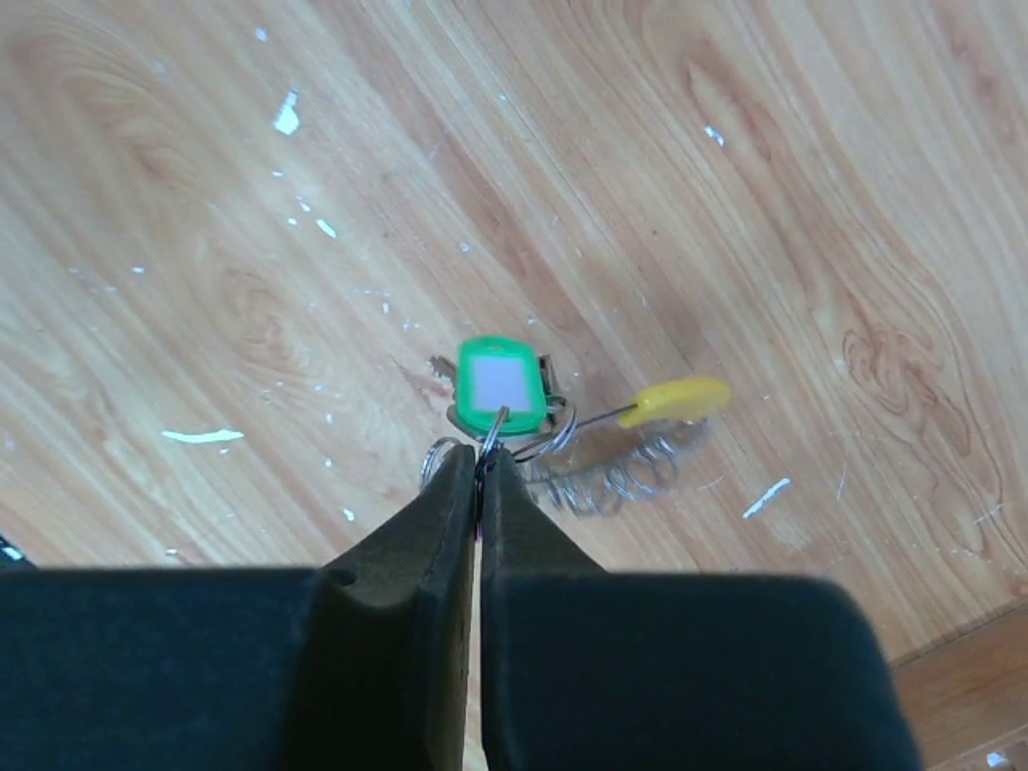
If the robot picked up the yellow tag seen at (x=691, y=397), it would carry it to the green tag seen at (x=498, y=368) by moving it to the left in the frame.
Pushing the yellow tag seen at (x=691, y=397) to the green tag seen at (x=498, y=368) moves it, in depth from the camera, closer
